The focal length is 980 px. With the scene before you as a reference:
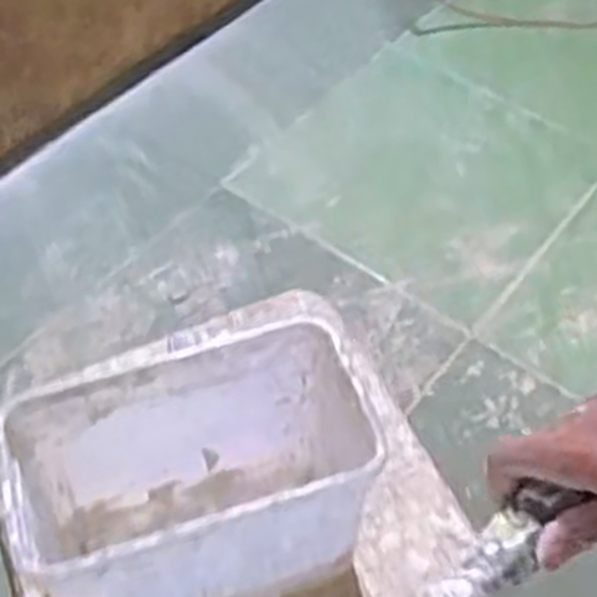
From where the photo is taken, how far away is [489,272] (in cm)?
126.2

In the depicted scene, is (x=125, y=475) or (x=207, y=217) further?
(x=207, y=217)

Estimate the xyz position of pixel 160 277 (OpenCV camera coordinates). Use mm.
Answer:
(-173, -28, 1245)

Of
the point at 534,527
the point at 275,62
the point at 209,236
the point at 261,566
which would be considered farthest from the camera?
the point at 275,62

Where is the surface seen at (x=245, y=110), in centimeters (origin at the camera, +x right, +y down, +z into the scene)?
(-7.9, -28.4, 145.5)

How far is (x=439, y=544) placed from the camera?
655 mm

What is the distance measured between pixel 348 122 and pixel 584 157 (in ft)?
1.142

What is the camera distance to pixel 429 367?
1.169m

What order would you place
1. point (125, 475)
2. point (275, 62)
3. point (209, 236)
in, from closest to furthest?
point (125, 475) < point (209, 236) < point (275, 62)

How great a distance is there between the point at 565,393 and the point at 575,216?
295 millimetres

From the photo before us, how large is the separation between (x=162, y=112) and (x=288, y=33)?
0.286m

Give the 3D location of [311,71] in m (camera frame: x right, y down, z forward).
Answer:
(0.021, -0.363, 1.532)

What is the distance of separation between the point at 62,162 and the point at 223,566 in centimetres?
92.2

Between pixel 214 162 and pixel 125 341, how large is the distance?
1.018 ft

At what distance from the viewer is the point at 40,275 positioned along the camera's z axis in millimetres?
1265

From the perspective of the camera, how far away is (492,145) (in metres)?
1.411

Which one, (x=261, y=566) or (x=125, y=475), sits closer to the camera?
(x=261, y=566)

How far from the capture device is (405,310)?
4.004 feet

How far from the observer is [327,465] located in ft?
2.130

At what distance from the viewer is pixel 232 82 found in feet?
4.924

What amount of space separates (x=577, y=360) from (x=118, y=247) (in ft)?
1.932

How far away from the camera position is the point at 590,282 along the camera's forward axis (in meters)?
1.261

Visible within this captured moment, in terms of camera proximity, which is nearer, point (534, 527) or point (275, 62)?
point (534, 527)
